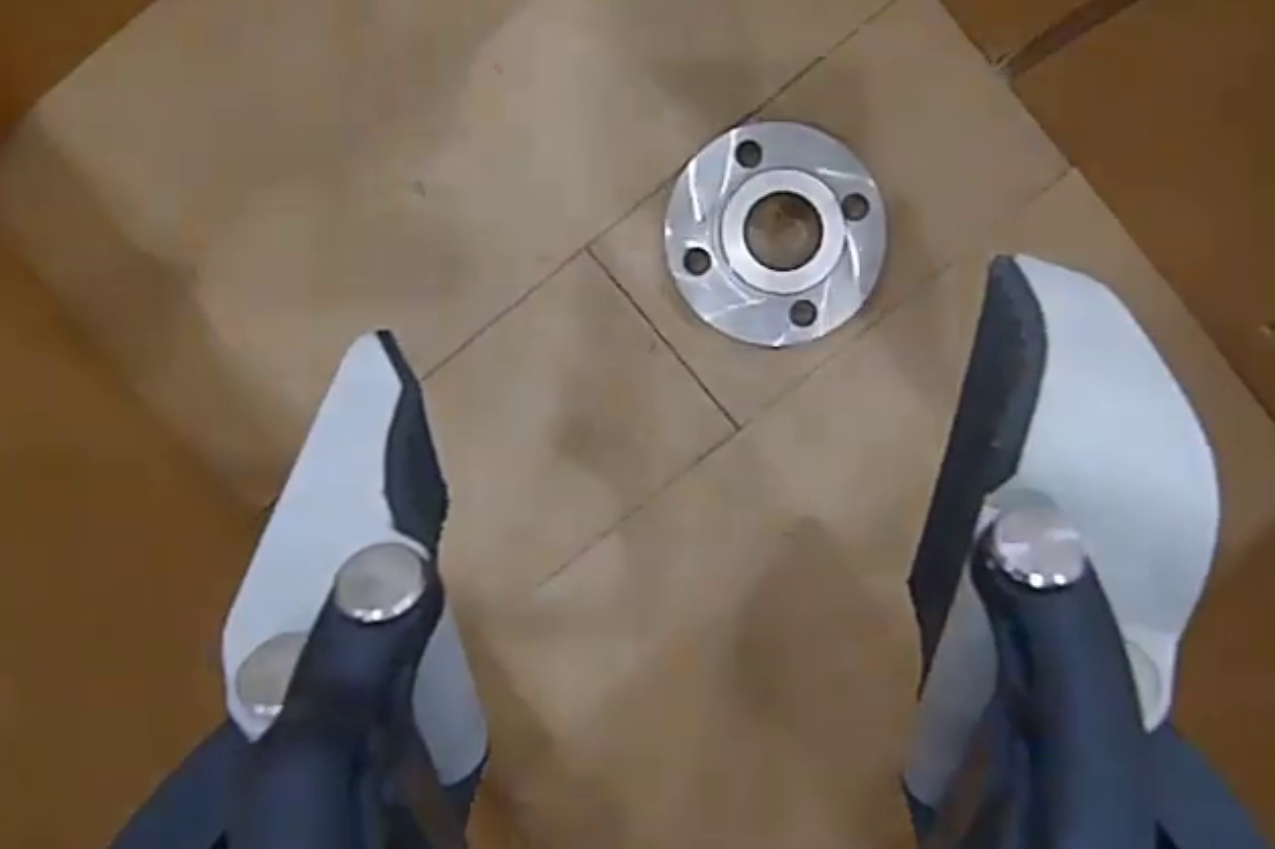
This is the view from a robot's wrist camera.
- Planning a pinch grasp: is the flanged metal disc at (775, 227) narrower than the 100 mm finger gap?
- Yes.
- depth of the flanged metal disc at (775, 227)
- 25.5 cm.
